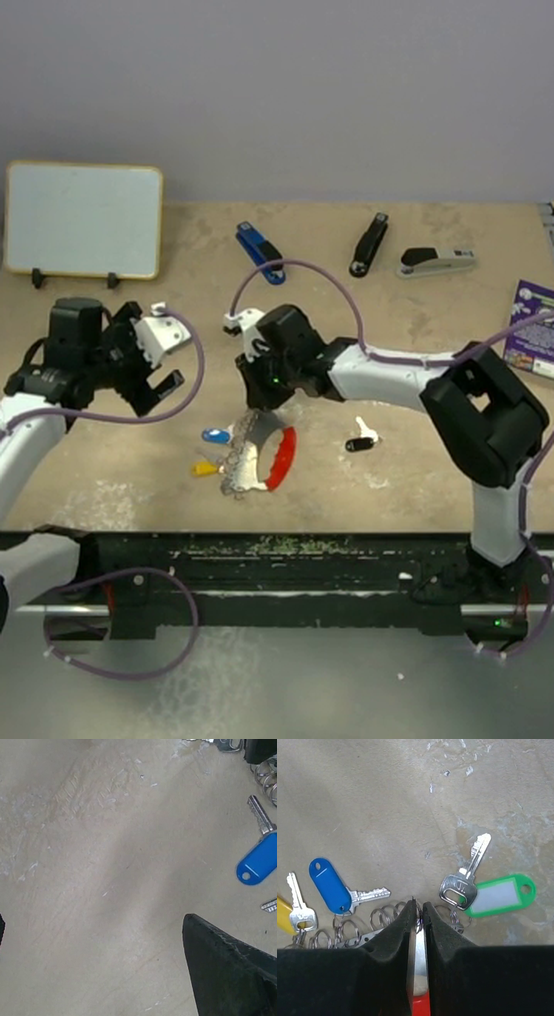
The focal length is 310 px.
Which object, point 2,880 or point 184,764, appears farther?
point 2,880

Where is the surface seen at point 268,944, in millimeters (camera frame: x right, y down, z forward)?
(102, 52, 253)

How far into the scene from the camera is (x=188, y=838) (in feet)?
0.856

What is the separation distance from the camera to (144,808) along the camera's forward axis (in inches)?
10.49

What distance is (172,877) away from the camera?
0.865 ft

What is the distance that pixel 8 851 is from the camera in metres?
0.288

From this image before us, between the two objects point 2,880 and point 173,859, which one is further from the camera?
point 2,880

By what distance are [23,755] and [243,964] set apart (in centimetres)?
27.9

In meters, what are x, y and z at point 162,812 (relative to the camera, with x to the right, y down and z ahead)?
(0.020, -0.056, 0.264)

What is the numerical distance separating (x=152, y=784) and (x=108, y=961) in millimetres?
160

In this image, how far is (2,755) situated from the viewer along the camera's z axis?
288 mm

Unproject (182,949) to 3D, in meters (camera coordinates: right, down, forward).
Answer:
(0.036, 0.060, 0.264)

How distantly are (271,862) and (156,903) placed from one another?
9.7 cm

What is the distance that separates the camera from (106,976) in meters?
0.275

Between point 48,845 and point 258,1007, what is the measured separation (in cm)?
24.0

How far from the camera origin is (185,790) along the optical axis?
0.855ft

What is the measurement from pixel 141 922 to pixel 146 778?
125mm

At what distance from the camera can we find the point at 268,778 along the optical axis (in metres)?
0.250

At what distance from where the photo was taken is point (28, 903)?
11.25 inches

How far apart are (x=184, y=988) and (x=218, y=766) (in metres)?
0.186
